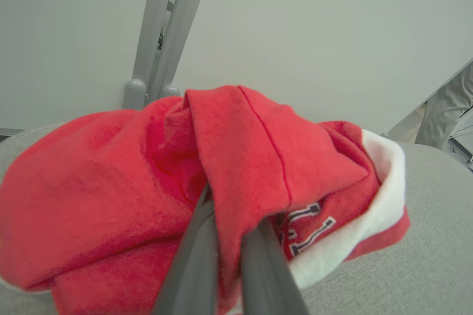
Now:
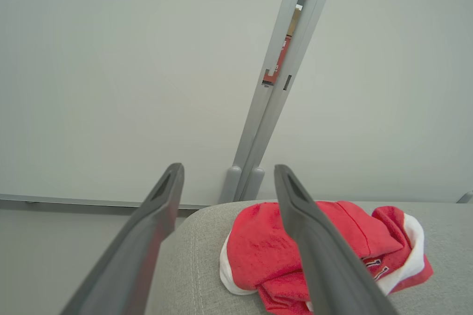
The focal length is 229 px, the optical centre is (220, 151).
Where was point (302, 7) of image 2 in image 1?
out of view
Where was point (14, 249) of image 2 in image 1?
out of view
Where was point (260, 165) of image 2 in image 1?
[173, 82]
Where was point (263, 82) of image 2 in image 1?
out of view
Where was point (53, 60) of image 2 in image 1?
out of view
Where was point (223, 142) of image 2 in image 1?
[112, 40]
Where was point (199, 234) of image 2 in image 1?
out of view
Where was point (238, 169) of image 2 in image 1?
[141, 84]
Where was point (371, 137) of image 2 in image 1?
[305, 64]
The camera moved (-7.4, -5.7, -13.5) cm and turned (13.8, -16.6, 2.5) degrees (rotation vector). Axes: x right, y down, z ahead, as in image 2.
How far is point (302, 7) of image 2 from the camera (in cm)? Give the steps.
Same point in image 1: out of view, so can't triangulate
Depth ~ 44.5 cm
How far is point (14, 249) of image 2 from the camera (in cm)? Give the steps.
Same point in image 1: out of view, so can't triangulate
Depth ~ 54.0 cm
